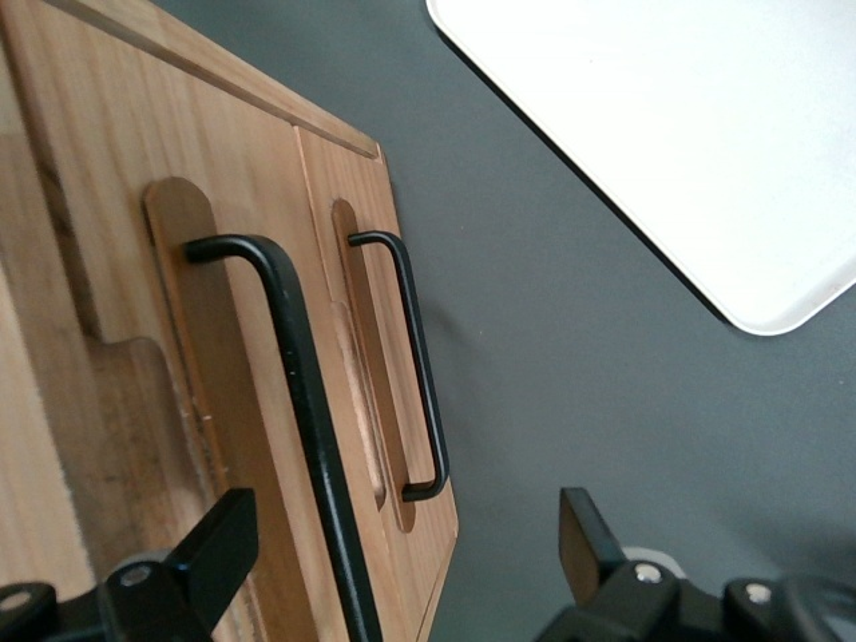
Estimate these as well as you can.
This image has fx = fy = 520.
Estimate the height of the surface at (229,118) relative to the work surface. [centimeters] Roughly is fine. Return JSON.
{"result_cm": 23}
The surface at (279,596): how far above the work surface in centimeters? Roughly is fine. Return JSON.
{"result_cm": 28}
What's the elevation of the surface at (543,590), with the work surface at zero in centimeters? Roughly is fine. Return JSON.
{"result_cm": 0}
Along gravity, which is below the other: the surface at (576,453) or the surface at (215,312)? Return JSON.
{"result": "surface at (576,453)"}
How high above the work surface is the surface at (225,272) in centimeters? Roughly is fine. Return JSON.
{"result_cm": 26}
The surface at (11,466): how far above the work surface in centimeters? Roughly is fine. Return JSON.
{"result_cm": 33}
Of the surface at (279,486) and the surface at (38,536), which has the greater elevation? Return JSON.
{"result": "surface at (38,536)"}
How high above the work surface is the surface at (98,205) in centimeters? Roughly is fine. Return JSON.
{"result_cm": 30}
